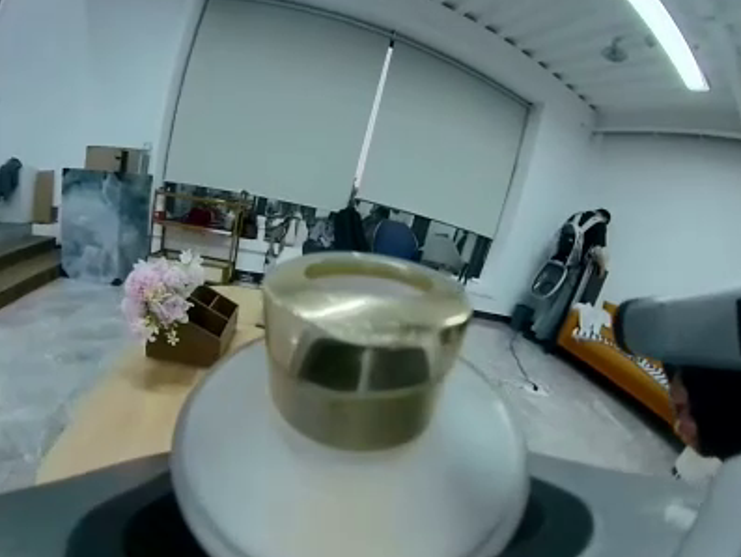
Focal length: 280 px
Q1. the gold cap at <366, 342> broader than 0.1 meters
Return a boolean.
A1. false

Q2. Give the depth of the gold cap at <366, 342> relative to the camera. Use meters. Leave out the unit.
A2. 0.060

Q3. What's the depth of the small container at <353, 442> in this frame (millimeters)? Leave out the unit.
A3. 63

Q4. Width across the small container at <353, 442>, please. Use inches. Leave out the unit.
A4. 1.8

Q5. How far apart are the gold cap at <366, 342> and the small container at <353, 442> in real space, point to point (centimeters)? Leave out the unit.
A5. 2.5

